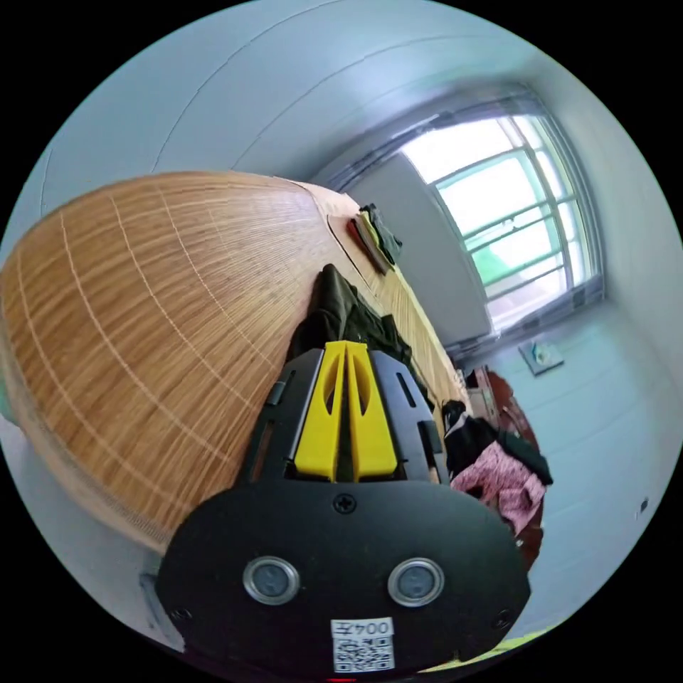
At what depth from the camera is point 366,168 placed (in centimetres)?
130.0

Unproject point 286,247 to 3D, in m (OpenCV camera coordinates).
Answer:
(-0.107, -0.187, 0.340)

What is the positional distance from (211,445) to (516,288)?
2.659 metres

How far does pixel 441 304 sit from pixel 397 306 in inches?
57.13

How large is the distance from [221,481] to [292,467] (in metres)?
0.140

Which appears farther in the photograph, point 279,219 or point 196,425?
point 279,219

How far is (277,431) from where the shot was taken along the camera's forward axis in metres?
0.070

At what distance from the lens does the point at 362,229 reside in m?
0.724

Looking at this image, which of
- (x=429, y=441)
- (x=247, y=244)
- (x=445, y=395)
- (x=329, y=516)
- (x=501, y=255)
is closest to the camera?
(x=329, y=516)

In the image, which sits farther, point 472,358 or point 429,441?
point 472,358

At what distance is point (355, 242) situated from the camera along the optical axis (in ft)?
2.299

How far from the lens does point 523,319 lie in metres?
1.748

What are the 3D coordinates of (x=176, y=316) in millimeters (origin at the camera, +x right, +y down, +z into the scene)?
(-160, -29, 152)

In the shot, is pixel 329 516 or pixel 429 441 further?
pixel 429 441

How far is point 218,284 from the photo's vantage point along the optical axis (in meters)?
0.202

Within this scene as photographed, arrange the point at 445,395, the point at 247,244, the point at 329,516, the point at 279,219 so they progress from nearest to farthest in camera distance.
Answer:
1. the point at 329,516
2. the point at 247,244
3. the point at 279,219
4. the point at 445,395

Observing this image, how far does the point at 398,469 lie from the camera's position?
62mm

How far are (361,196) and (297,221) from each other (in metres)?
1.559

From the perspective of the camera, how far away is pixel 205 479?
126 millimetres

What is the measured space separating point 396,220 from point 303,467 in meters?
1.986

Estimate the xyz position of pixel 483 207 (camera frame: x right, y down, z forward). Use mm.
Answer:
(1292, -1296, 1312)

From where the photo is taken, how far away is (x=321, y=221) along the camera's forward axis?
509 mm

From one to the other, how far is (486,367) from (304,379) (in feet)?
8.445
